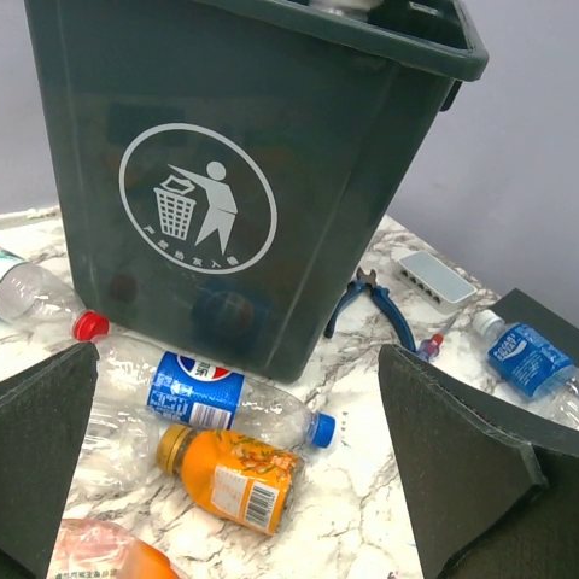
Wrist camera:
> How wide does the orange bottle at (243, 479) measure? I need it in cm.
Just about 6.4 centimeters.
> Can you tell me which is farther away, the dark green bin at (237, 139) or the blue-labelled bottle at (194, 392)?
That's the blue-labelled bottle.
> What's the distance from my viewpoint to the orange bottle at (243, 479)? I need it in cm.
About 35.2 centimeters from the camera.
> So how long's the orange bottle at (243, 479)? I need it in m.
I'd say 0.115 meters.
